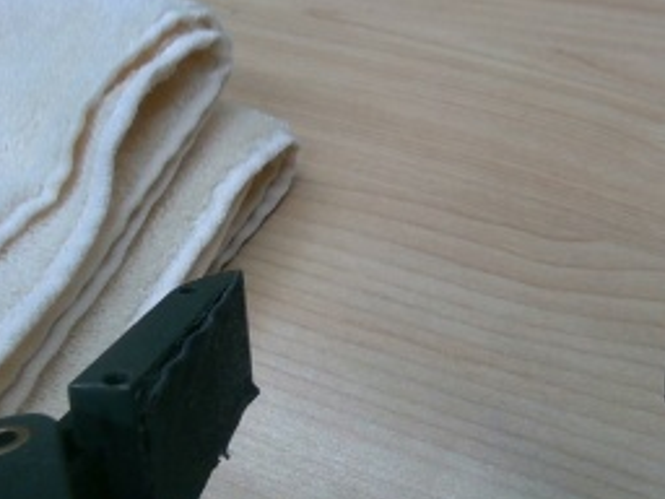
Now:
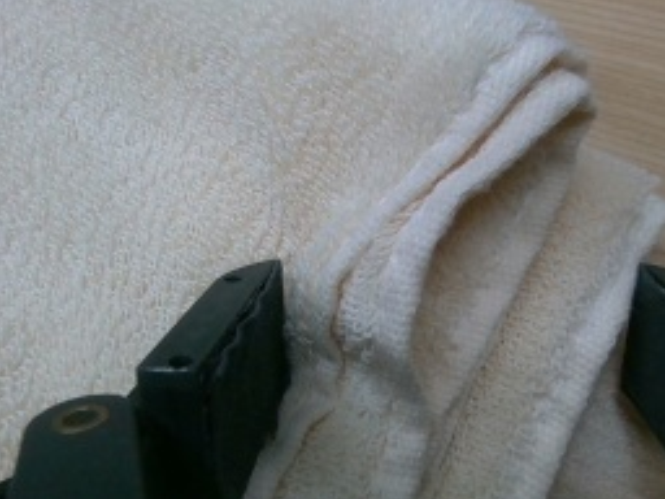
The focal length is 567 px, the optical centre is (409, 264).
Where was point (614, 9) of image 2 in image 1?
[306, 60]
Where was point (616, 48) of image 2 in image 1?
[303, 79]
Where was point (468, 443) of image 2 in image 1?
[145, 239]
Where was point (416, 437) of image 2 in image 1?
[99, 211]
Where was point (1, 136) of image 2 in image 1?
out of view
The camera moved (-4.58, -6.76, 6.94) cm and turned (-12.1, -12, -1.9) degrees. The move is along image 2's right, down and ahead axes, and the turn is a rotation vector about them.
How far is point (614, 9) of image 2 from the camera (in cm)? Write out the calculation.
Same point in image 1: (306, 60)
Lens distortion: small
Corrected for the turn = (306, 60) rotated by (12.1, 12, 1.9) degrees = (431, -86)
Disparity in x = 431 - 614 = -183 px
Pixels from centre = 431 - 409 = 22 px
Depth = (focal length * move right - pixels from centre * move ahead) / disparity = (567 * (-4.58) - 22 * 6.94) / (-183) = (-2596.86 - 152.68) / (-183) = -2749.54 / (-183) = 15.0 cm
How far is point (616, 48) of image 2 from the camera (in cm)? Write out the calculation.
Same point in image 1: (303, 79)
Lens distortion: small
Corrected for the turn = (303, 79) rotated by (12.1, 12, 1.9) degrees = (428, -63)
Disparity in x = 428 - 616 = -188 px
Pixels from centre = 428 - 409 = 19 px
Depth = (focal length * move right - pixels from centre * move ahead) / disparity = (567 * (-4.58) - 19 * 6.94) / (-188) = (-2596.86 - 131.86) / (-188) = -2728.72 / (-188) = 14.5 cm
